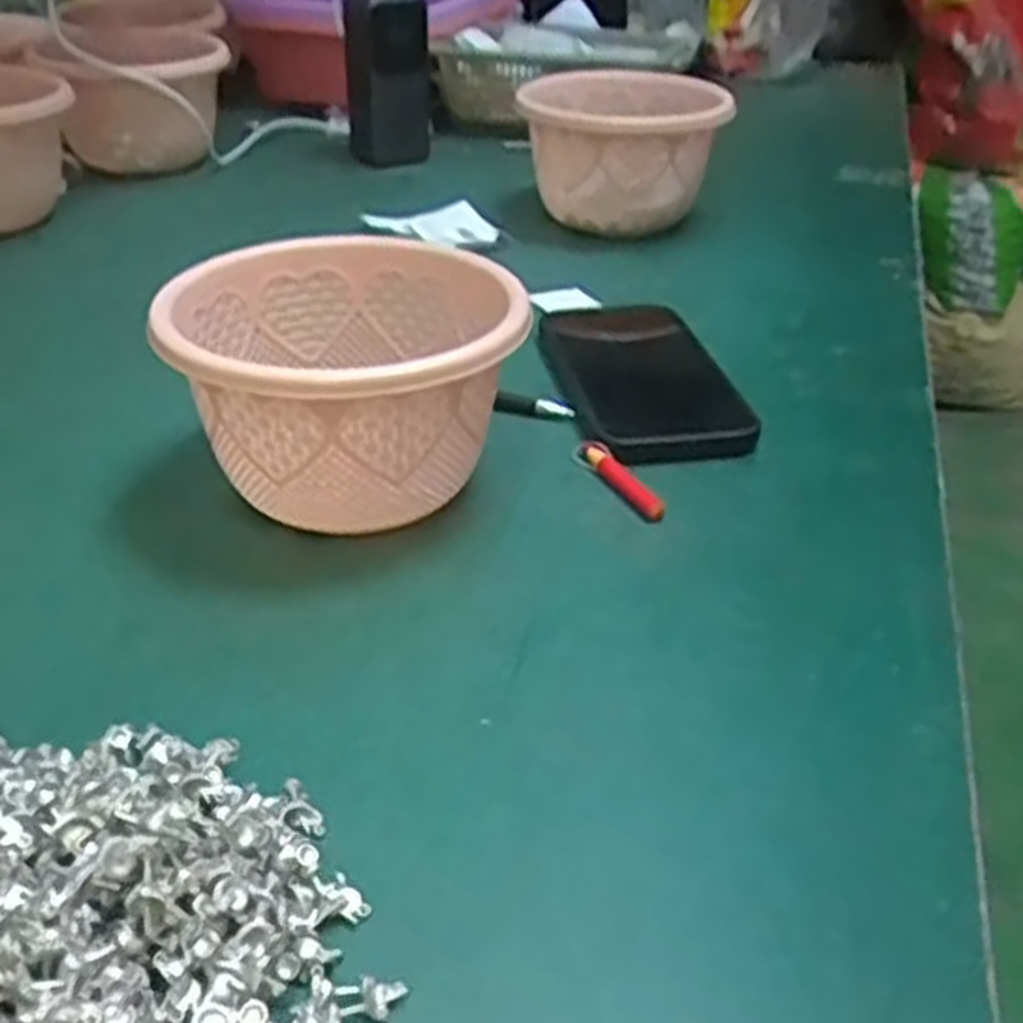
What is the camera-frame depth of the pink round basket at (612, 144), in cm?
80.6
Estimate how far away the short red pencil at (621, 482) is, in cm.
49.5
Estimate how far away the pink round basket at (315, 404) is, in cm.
46.8
